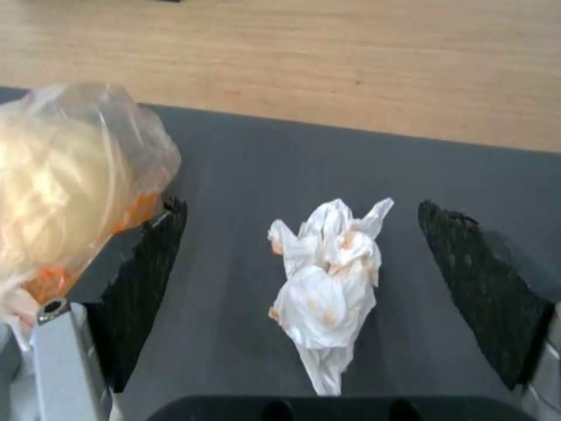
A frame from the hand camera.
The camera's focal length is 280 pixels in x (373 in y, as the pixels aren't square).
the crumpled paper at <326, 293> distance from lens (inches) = 4.7
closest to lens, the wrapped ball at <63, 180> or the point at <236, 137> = wrapped ball at <63, 180>
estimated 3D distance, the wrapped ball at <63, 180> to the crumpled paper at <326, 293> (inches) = 4.5
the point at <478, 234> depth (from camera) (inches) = 3.6
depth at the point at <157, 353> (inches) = 4.8
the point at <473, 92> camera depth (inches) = 9.1
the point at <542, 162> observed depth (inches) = 7.7
